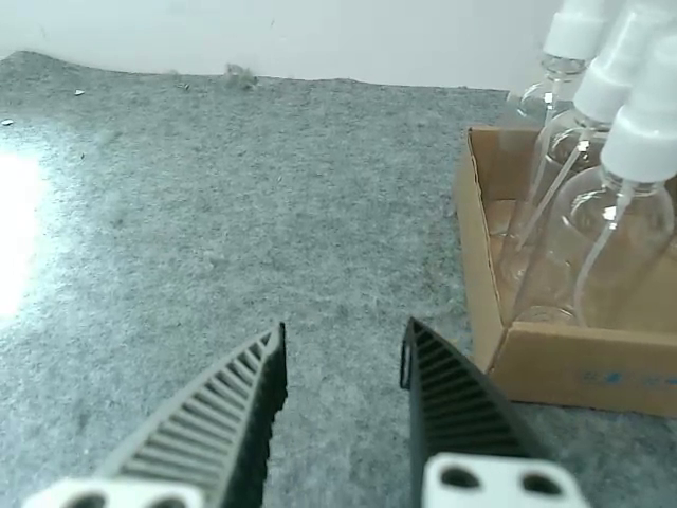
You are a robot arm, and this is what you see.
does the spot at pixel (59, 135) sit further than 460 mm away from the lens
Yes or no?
No
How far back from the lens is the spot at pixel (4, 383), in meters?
Approximately 0.210 m
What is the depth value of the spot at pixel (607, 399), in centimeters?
Approximately 19.1 cm
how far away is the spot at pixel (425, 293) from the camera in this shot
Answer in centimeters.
Approximately 24.6 cm
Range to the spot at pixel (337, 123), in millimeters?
Approximately 352 mm
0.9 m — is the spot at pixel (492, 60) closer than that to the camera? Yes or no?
Yes
